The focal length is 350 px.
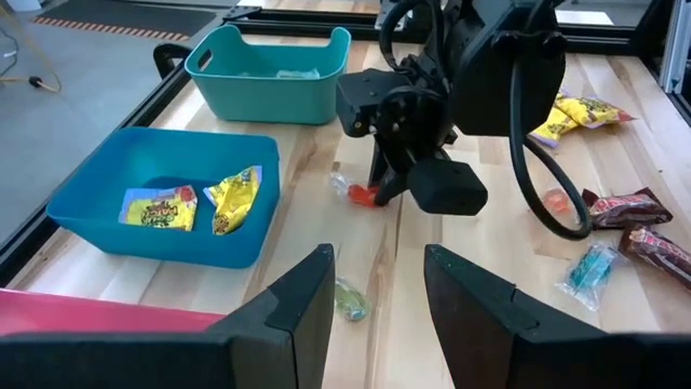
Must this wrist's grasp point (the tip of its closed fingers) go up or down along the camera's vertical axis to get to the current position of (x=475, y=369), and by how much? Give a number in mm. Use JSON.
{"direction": "down", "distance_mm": 17}

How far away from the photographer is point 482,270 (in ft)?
0.278

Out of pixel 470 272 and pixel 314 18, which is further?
pixel 314 18

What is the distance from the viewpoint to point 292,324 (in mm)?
60

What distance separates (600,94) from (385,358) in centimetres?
49.6

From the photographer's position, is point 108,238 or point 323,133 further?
point 323,133

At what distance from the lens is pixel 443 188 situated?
253 millimetres

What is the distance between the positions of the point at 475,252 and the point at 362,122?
17.4 cm

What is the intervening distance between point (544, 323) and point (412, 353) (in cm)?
24.4

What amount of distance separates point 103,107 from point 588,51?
2345 mm

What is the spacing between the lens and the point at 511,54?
0.183 meters

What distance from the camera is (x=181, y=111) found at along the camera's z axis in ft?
1.651

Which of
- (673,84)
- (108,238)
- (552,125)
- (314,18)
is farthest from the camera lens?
(314,18)

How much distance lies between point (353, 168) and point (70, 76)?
2680 millimetres

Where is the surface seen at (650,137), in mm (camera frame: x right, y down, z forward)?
(386, -77, 442)

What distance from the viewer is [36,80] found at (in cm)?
216.2

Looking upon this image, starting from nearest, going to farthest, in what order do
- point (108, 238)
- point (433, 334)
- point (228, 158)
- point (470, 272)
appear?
point (470, 272) < point (433, 334) < point (108, 238) < point (228, 158)

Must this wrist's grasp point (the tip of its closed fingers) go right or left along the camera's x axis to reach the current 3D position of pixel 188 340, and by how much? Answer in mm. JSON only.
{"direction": "left", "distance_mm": 26}

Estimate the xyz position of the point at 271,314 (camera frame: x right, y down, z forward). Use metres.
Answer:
(-0.014, 0.021, 0.064)

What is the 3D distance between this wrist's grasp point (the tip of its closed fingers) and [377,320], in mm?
208

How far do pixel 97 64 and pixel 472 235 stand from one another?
9.387 ft

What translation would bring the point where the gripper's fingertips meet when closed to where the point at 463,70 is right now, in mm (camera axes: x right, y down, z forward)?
(53, -88, 80)

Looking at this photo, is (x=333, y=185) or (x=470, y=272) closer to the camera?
(x=470, y=272)

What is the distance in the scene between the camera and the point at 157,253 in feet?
1.070

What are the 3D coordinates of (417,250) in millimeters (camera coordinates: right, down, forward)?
(67, 51, 343)

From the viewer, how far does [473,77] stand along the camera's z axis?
191mm

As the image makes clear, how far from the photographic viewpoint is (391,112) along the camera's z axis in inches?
10.51
